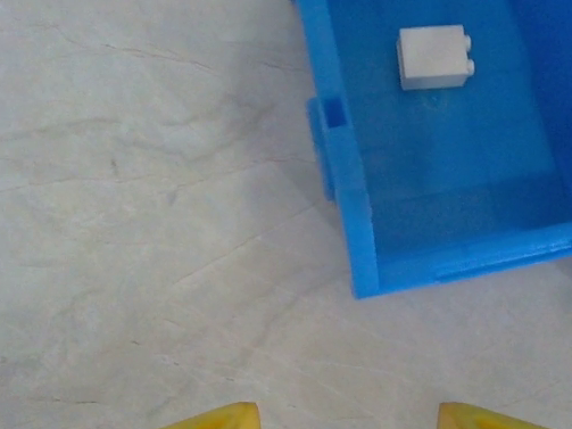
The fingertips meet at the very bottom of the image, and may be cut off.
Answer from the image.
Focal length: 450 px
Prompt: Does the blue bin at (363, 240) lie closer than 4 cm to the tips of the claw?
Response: No

